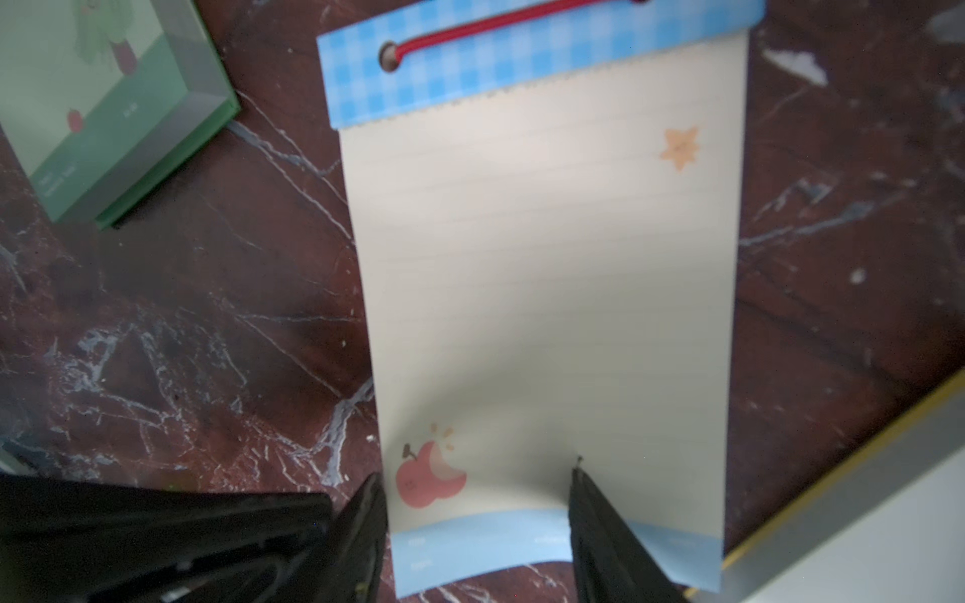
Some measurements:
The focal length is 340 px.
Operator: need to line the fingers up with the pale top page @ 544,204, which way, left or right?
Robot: right
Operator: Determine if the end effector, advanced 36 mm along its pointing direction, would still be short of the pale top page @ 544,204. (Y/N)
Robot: N.
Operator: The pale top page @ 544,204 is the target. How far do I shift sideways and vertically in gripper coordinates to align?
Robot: Right by 16 mm, up by 70 mm.
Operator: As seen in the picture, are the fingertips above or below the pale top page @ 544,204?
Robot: Below.
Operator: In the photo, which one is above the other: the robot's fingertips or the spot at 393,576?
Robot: The robot's fingertips.
